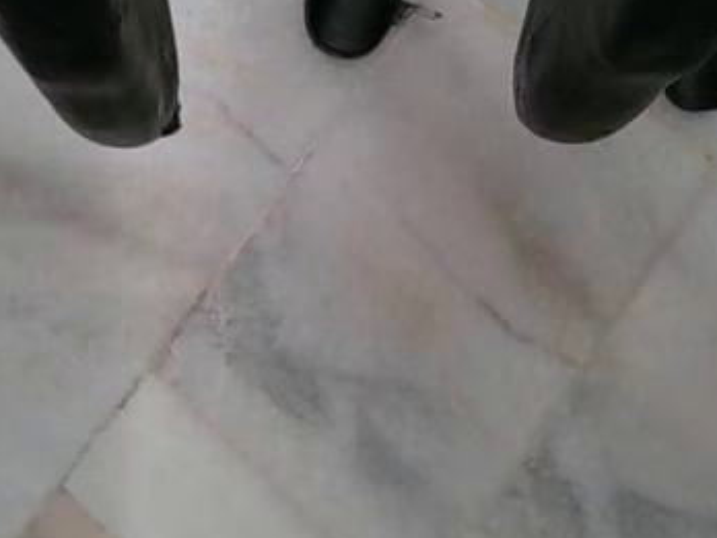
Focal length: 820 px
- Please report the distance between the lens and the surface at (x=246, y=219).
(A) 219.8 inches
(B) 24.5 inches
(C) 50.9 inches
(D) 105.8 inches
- (B) 24.5 inches
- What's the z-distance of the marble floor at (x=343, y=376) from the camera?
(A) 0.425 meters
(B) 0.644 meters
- (B) 0.644 meters
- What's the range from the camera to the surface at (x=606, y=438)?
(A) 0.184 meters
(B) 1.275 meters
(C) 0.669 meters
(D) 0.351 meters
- (C) 0.669 meters
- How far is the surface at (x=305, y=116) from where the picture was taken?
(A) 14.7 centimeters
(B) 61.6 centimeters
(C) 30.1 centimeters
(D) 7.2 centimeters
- (B) 61.6 centimeters
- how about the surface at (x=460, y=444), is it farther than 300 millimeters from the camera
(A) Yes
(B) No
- (A) Yes
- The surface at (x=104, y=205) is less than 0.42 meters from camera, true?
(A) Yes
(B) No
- (B) No
